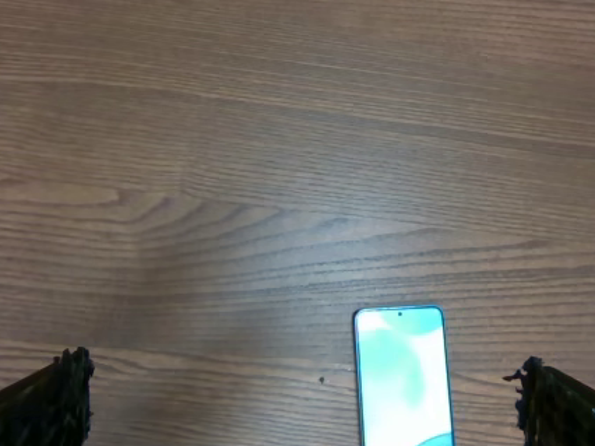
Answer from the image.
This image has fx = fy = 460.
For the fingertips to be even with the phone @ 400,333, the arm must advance 222 millimeters.
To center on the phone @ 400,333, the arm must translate right.
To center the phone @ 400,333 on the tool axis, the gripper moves 74 millimeters to the right and 169 millimeters down.
